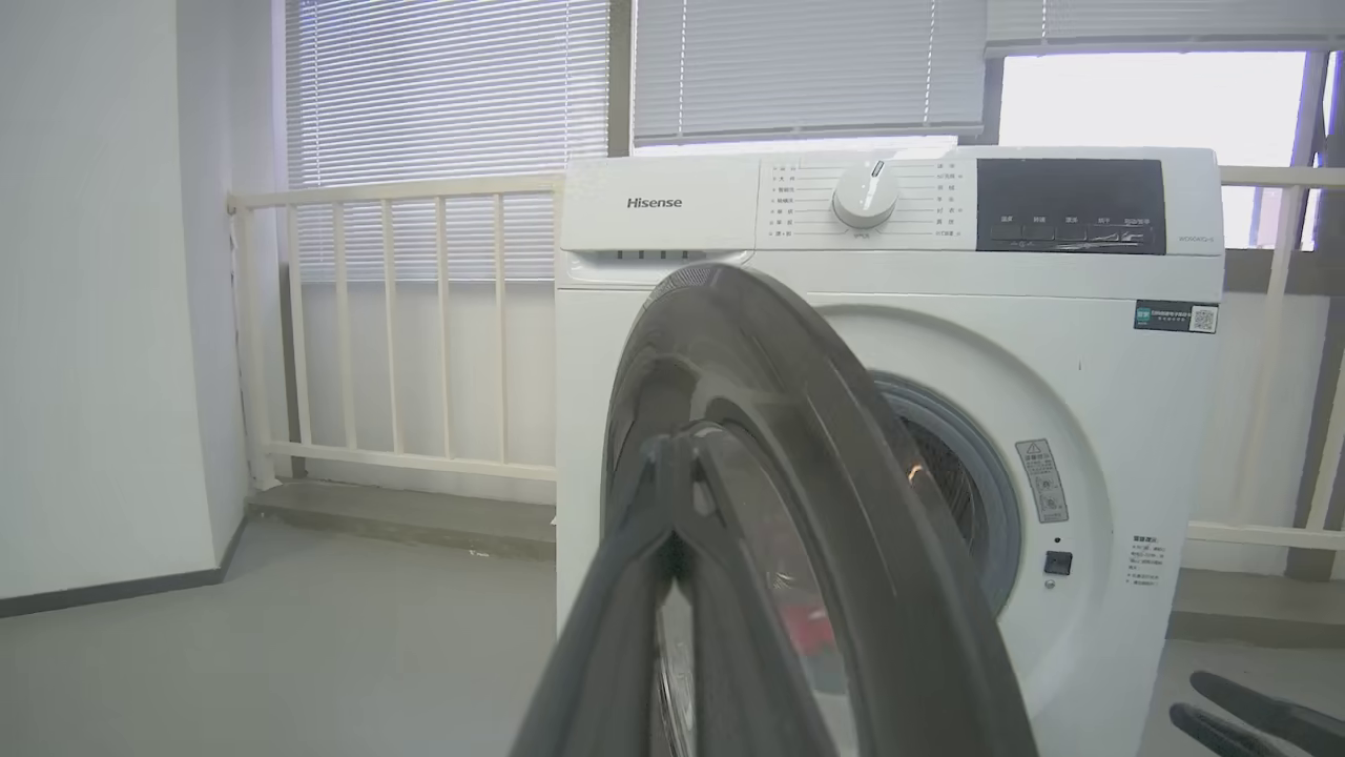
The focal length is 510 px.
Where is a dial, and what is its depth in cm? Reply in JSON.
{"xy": [866, 187], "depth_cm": 45.0}
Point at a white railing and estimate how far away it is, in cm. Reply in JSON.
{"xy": [385, 201], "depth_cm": 149.4}
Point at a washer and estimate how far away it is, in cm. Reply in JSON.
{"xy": [1006, 269], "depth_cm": 43.7}
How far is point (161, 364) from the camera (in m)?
1.199
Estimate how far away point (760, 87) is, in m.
1.348
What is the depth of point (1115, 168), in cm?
41.8
